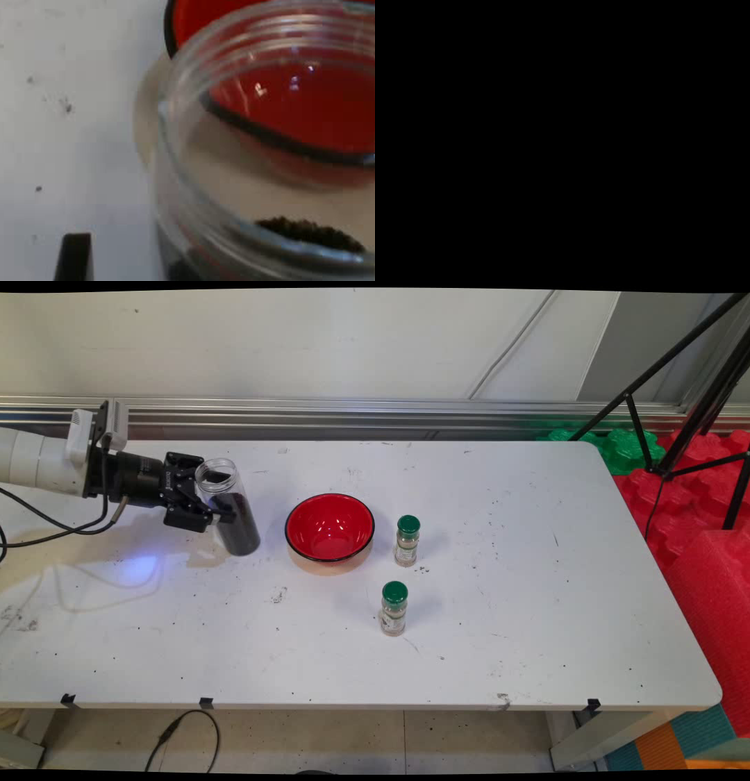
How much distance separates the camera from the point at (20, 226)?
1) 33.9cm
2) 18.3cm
1
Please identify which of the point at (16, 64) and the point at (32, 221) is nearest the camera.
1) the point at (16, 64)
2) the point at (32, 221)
2
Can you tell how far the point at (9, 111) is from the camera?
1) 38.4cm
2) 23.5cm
1
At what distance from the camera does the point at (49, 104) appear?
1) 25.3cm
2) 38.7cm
2
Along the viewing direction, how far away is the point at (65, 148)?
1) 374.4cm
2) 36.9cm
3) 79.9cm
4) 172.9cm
2
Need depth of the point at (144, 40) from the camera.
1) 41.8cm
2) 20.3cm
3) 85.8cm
1
